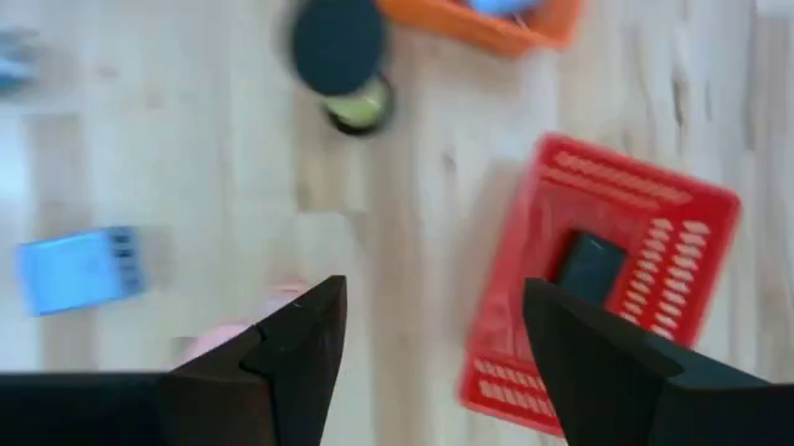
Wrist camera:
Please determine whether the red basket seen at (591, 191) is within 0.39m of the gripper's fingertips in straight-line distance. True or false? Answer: True.
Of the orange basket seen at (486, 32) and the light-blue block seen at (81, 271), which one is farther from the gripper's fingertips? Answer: The light-blue block.
